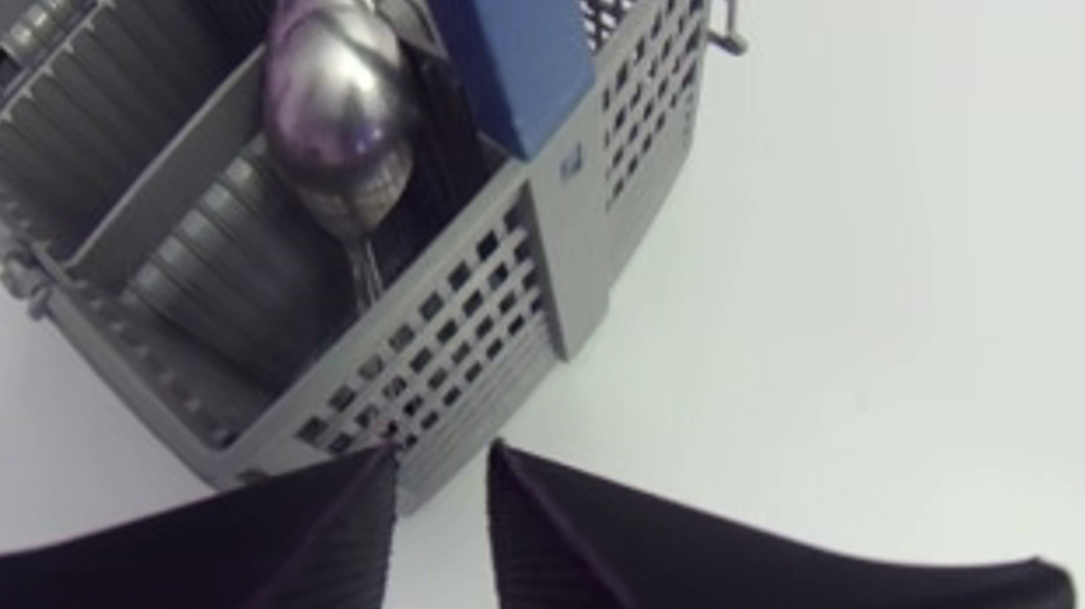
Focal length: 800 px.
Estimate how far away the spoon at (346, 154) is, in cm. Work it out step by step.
Actual size ≈ 2.5 cm
Opposite edges: (274, 154), (411, 154)
Size in the image = 411 - 274 = 137 px
Depth = focal length * actual size / size in the image = 800 * 2.5 / 137 = 14.6 cm
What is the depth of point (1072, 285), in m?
0.198
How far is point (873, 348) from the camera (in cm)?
20.8
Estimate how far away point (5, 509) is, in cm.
24.3
